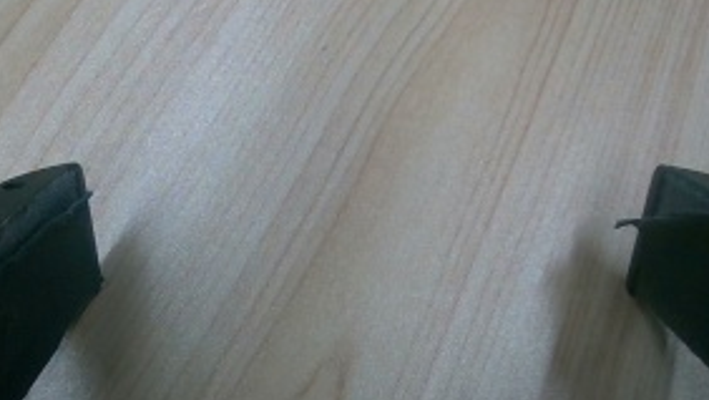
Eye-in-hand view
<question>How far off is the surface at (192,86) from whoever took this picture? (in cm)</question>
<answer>10.9 cm</answer>
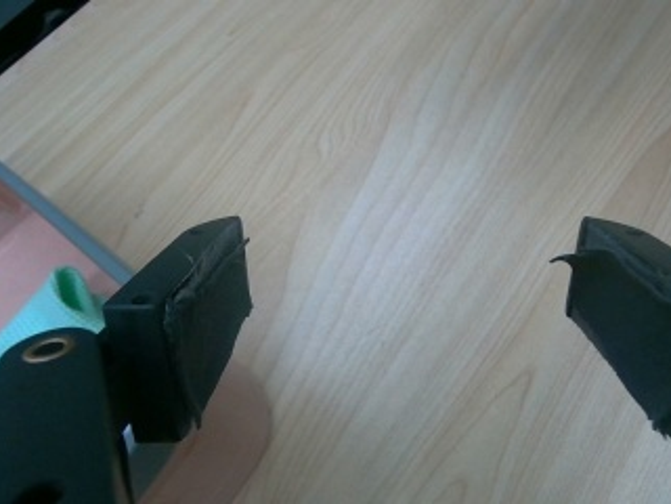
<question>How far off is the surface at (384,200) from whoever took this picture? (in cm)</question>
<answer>23.5 cm</answer>
